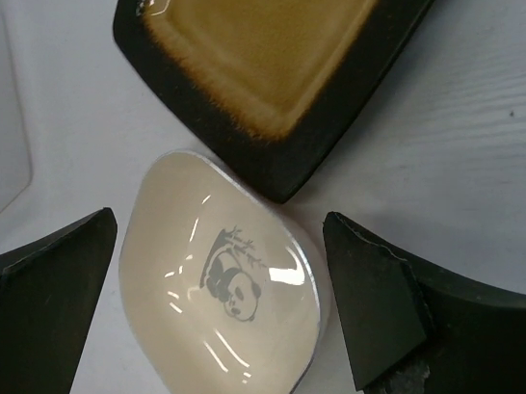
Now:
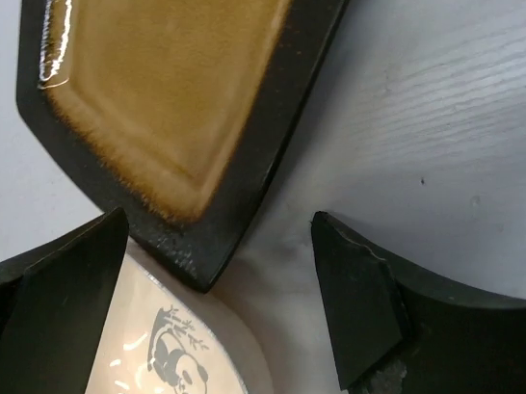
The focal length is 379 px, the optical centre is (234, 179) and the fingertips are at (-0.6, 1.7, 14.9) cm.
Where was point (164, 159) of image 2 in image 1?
[254, 86]
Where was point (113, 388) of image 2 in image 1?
[165, 297]
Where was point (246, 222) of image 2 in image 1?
[326, 151]
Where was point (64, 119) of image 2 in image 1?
[158, 46]
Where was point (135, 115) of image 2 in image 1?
[229, 45]
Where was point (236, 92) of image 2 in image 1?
[339, 26]
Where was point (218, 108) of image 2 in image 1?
[318, 39]
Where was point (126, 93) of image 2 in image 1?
[223, 26]
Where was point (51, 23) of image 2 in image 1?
out of view
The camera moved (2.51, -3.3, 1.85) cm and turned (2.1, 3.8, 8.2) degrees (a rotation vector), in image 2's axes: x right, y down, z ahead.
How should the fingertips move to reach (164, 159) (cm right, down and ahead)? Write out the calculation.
Same point in image 1: (254, 86)
Lens distortion: small
Corrected for the turn = (254, 86) rotated by (-2.1, -3.8, -8.2) degrees = (217, 100)
Disparity in y = 100 − 159 = -59 px
Pixels from centre = 100 − 179 = -79 px
Depth = (focal length × move down − pixels from centre × move ahead) ÷ disparity = (379 × (-3.3) − (-79) × 1.85) ÷ (-59) = (-1250.7 − (-146.15)) ÷ (-59) = -1104.55 ÷ (-59) = 18.7 cm
Right of the camera = (x − centre x) × depth ÷ focal length = (164 − 234) × 18.7 ÷ 379 = -3.5 cm
Down from the camera = (y − centre y) × depth ÷ focal length = (159 − 179) × 18.7 ÷ 379 = -1.0 cm
From the fingertips = (right, down, depth) − fingertips = (-3.5, -1.0, 18.7) − (-0.6, 1.7, 14.9) = (-2.9, -2.7, 3.8) cm
Between the fingers? no
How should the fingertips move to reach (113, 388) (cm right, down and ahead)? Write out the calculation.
Same point in image 1: (165, 297)
Lens distortion: small
Corrected for the turn = (165, 297) rotated by (-2.1, -3.8, -8.2) degrees = (157, 325)
Disparity in y = 325 − 388 = -63 px
Pixels from centre = 325 − 179 = 146 px
Depth = (focal length × move down − pixels from centre × move ahead) ÷ disparity = (379 × (-3.3) − 146 × 1.85) ÷ (-63) = (-1250.7 − 270.1) ÷ (-63) = -1520.8 ÷ (-63) = 24.1 cm
Right of the camera ≈ -7.8 cm
Down from the camera ≈ 13.5 cm
From the fingertips = (right, down, depth) − fingertips = (-7.8, 13.5, 24.1) − (-0.6, 1.7, 14.9) = (-7.2, 11.8, 9.2) cm
Between the fingers? no
